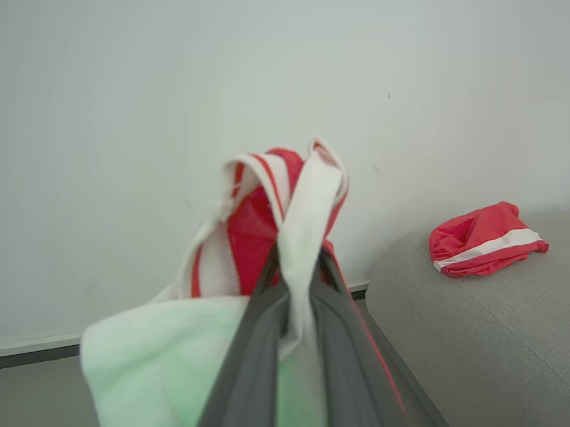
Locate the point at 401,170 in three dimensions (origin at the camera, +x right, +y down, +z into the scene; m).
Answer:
(0.299, -0.110, 0.734)

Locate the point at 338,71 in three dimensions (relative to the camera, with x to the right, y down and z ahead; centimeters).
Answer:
(10.4, -27.4, 56.2)

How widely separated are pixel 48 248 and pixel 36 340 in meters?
0.25

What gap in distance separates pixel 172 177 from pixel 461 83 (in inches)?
26.50

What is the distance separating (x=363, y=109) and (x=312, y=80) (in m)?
0.14

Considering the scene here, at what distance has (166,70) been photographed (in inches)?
18.56

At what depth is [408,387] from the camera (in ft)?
2.10

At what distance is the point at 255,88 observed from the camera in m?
0.53

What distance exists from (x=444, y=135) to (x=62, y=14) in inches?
30.94

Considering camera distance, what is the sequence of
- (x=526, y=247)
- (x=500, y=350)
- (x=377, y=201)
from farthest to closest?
(x=377, y=201) → (x=526, y=247) → (x=500, y=350)

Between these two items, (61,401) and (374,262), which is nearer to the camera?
(61,401)

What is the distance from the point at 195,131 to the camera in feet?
1.74

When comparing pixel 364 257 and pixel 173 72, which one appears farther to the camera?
pixel 364 257

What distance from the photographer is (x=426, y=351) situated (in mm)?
552

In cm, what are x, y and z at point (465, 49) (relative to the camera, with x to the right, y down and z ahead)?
(39.6, -36.1, 62.3)

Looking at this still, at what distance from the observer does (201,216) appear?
609 mm

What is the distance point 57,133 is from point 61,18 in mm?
165

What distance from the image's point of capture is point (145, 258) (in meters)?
0.61

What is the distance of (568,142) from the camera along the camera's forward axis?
35.45 inches

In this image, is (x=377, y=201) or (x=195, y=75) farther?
(x=377, y=201)

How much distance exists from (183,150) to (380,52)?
42.5 centimetres

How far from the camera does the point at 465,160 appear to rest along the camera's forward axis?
0.79 meters

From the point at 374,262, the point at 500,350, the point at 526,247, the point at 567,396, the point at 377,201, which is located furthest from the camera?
the point at 374,262
